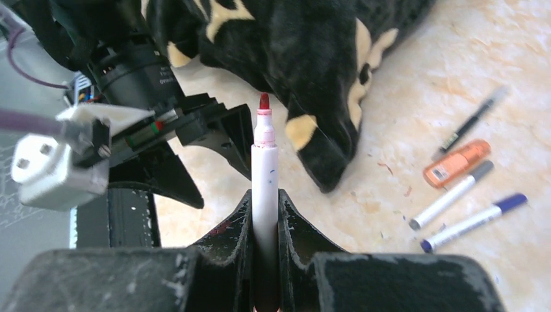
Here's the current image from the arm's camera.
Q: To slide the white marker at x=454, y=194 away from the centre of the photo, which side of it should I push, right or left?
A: left
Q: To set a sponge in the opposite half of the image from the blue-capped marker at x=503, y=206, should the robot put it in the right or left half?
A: left
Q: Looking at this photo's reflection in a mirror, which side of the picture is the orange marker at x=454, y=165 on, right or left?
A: left
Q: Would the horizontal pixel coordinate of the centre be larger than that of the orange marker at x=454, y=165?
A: no
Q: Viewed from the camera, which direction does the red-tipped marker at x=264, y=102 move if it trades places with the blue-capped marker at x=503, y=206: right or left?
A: right
